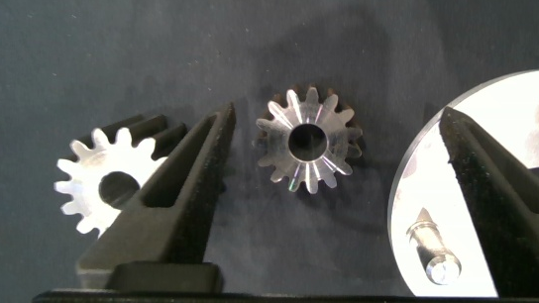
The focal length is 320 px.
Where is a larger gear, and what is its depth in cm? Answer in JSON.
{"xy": [316, 149], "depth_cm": 13.4}
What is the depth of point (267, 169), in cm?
15.1
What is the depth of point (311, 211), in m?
0.156
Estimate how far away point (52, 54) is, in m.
0.140
